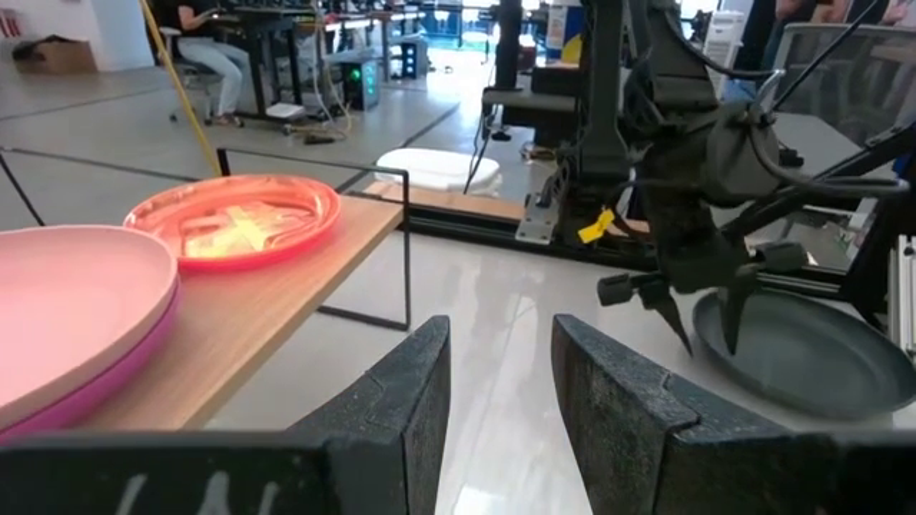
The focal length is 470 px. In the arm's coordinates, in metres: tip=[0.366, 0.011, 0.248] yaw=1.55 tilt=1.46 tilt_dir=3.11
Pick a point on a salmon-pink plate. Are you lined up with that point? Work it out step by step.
Salmon-pink plate: pixel (88, 273)
Where the gripper would land if lowered vertically: below the image
Error right in the image: about -0.262 m
Error up in the image: about 0.188 m
Image right, in the arm's axes = (cos(yaw), sin(yaw)) = (cos(1.55), sin(1.55)) = (0.021, 1.000)
Image up, in the arm's axes = (-sin(yaw), cos(yaw)) = (-1.000, 0.021)
Move = error right * image right + error up * image up = -0.262 * (0.021, 1.000) + 0.188 * (-1.000, 0.021) = (-0.194, -0.258) m
New position = tip + move = (0.366, 0.011) + (-0.194, -0.258) = (0.172, -0.247) m
Length of the move = sqrt((-0.194)^2 + (-0.258)^2) = 0.323 m
Lined up (within 0.02 m)? 0.323 >= 0.02, so no
